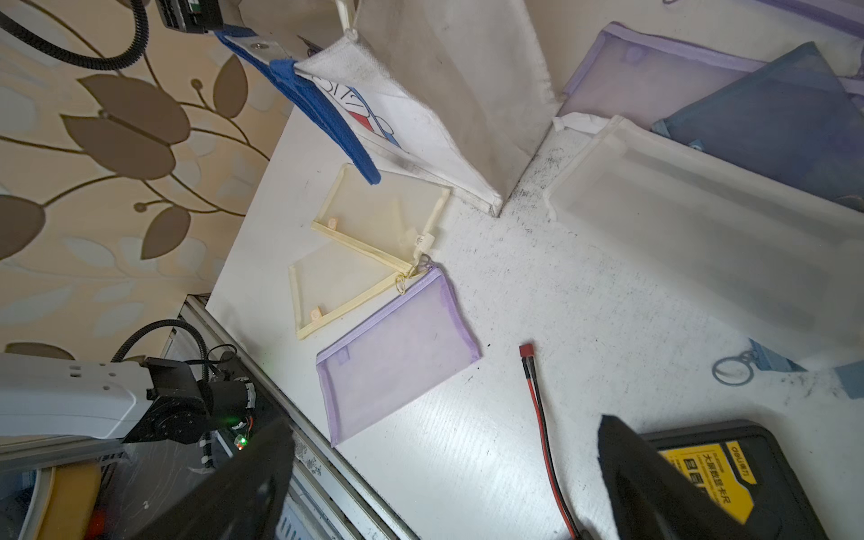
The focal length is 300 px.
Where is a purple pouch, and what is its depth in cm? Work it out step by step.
Position in the image: (412, 345)
Edges: (363, 321), (413, 399)
Size in pixels = √((413 - 363)² + (399 - 321)²) = 93 px
Actual size ≈ 11.8 cm
Distance from the camera = focal length × actual size / size in pixels = 300 × 11.8 / 93 = 38.1 cm
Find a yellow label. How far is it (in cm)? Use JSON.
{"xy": [703, 464], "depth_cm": 21.7}
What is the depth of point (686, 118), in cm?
28.5
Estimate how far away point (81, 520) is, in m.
0.585
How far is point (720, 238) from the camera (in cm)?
25.8
